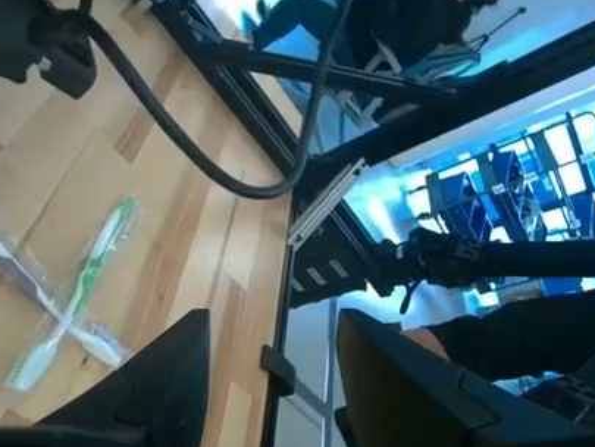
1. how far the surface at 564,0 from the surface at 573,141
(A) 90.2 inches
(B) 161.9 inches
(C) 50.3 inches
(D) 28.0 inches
C
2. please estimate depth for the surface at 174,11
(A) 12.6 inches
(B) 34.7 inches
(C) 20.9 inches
C
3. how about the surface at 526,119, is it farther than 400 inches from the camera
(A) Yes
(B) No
B
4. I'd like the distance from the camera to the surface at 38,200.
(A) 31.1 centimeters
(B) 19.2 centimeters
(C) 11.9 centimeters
A
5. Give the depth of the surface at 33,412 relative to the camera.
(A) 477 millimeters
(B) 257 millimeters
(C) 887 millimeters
B
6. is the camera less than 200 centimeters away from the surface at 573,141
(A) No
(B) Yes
A
